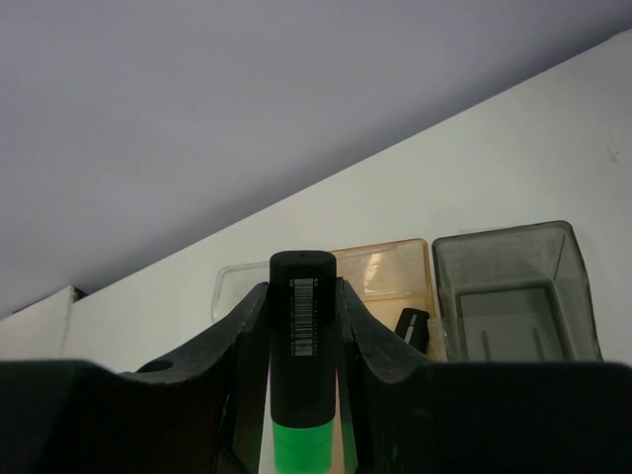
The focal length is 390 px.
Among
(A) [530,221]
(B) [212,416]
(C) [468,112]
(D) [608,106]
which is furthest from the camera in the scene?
(C) [468,112]

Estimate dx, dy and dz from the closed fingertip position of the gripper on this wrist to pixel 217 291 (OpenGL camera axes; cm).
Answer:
(-7.4, -2.2, -16.2)

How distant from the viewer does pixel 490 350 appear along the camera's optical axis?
10.19 inches

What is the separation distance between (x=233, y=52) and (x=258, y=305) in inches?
11.19

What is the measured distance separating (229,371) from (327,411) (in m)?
0.09

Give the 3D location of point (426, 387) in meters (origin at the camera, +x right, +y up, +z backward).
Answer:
(0.009, -0.013, -0.033)

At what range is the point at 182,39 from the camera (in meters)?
0.31

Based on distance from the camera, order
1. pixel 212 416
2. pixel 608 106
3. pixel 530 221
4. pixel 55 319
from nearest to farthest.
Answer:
pixel 212 416
pixel 530 221
pixel 608 106
pixel 55 319

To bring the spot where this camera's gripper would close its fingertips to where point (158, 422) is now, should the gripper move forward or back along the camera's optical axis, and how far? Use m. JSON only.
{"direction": "back", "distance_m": 0.100}

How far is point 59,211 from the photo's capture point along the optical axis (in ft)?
1.33

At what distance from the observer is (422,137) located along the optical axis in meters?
0.40

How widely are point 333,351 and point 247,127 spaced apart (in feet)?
0.96

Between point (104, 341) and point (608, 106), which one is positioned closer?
point (608, 106)

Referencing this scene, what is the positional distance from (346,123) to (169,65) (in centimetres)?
17.5

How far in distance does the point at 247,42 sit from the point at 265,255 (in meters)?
0.19

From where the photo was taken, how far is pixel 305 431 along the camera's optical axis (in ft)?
0.48

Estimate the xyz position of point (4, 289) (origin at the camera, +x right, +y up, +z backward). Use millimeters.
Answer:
(-379, -60, -467)

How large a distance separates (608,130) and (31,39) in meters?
0.46

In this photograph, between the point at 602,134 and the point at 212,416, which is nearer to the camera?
the point at 212,416

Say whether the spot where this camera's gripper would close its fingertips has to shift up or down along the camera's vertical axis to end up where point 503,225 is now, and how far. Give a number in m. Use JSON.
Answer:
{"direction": "up", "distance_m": 0.031}

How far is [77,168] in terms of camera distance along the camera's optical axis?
374 mm

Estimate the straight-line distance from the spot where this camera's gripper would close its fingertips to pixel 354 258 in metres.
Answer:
0.13

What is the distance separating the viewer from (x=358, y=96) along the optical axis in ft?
1.26

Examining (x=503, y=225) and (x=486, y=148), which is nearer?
(x=503, y=225)

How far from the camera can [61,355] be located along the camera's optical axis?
1.357ft

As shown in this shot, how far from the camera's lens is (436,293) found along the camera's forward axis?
23.5 cm

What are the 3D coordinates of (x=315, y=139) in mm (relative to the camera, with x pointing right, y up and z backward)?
(-2, 105, -410)
